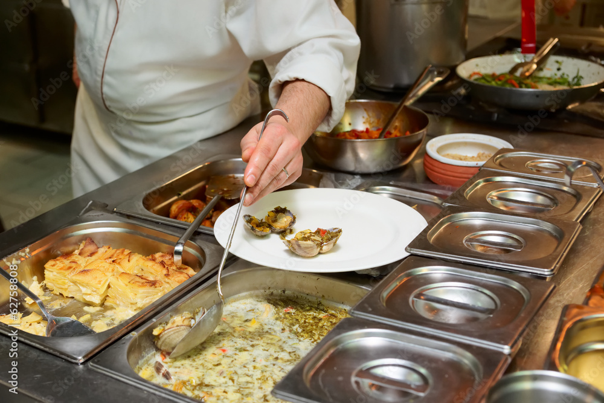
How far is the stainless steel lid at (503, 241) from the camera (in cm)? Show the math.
Opposite edges: (422, 230), (567, 251)
Actual size parallel to the image plane: about 26.7 cm
Apparent size = sqrt((567 - 422)^2 + (251 - 230)^2) = 147 px
Focal length: about 590 px
Distance from the camera = focal length * actual size / apparent size = 590 * 26.7 / 147 = 107.2 cm
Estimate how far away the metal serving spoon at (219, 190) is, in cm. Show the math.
Opposite edges: (242, 175), (173, 253)
Actual size parallel to the image plane: about 25.7 cm
Apparent size = sqrt((242 - 173)^2 + (253 - 175)^2) = 104 px
Distance from the camera = focal length * actual size / apparent size = 590 * 25.7 / 104 = 145.8 cm
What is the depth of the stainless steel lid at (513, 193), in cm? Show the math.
Opposite edges: (461, 186), (592, 206)
Actual size parallel to the image plane: about 27.9 cm
Apparent size = sqrt((592 - 461)^2 + (206 - 186)^2) = 133 px
Distance from the camera = focal length * actual size / apparent size = 590 * 27.9 / 133 = 123.8 cm
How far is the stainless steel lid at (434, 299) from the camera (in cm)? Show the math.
Opposite edges: (350, 313), (554, 285)
Actual size parallel to the image plane: about 31.3 cm
Apparent size = sqrt((554 - 350)^2 + (313 - 285)^2) = 206 px
Distance from the camera = focal length * actual size / apparent size = 590 * 31.3 / 206 = 89.6 cm
